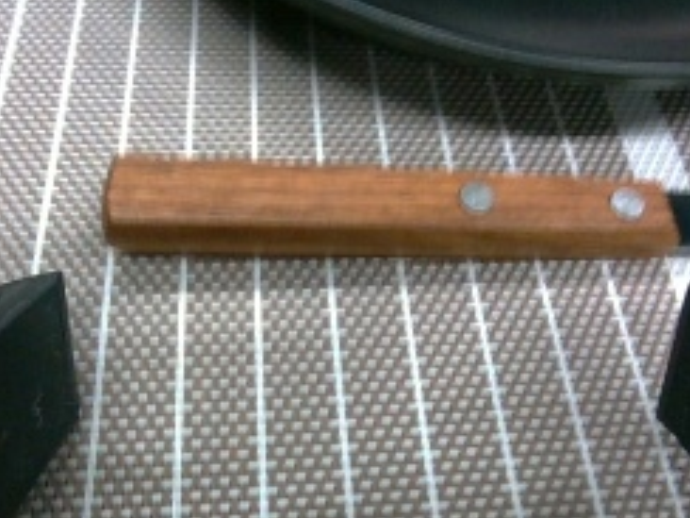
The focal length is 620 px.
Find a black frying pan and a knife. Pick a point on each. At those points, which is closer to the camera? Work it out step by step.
Black frying pan: at (671, 9), depth ~ 13.2 cm
Knife: at (185, 205), depth ~ 10.0 cm
Compare the depths: 10.0 < 13.2
Closer: knife
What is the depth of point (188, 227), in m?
0.10
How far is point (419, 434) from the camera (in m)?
0.10
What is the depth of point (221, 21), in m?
0.14
